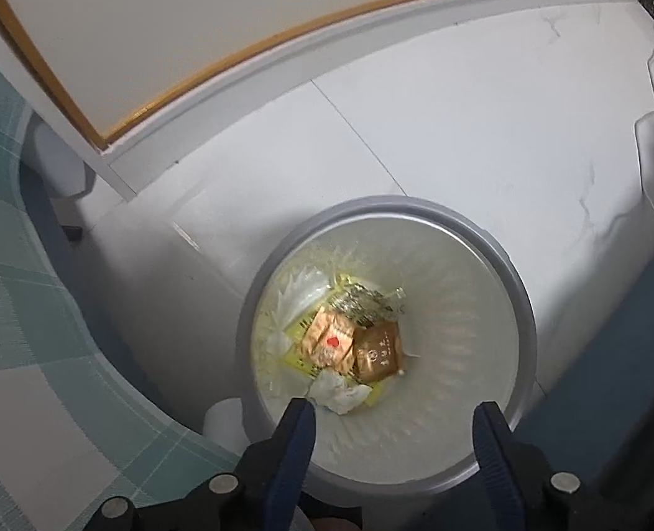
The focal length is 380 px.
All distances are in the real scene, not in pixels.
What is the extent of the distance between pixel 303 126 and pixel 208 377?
1.114ft

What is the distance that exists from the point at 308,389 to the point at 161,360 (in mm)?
185

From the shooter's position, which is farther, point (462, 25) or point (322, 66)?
point (462, 25)

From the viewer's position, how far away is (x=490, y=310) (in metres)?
0.27

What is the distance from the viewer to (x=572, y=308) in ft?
1.63

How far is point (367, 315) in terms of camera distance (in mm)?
428

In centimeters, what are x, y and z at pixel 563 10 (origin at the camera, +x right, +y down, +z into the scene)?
(51.4, -64.3, 63.4)

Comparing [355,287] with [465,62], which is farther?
[465,62]

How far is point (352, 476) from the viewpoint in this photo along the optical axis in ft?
0.74

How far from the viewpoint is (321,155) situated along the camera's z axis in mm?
489

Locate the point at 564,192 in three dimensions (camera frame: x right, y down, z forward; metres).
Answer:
(0.377, -0.132, 0.531)

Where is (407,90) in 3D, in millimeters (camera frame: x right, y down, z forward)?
(109, -265, 523)

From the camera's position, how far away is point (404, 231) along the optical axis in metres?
0.27

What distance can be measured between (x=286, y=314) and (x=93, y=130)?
287mm

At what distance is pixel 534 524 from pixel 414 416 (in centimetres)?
29.0

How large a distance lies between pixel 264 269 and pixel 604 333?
1.689 feet

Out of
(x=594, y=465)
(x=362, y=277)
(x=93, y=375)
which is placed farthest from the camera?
(x=362, y=277)

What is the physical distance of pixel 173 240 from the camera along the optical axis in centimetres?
45.2

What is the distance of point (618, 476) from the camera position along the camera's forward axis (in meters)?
0.23

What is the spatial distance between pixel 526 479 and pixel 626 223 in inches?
27.38

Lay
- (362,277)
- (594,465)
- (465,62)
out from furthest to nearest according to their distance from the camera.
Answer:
(465,62), (362,277), (594,465)

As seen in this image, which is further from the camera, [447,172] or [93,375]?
[447,172]

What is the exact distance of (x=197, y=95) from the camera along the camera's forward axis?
1.200ft
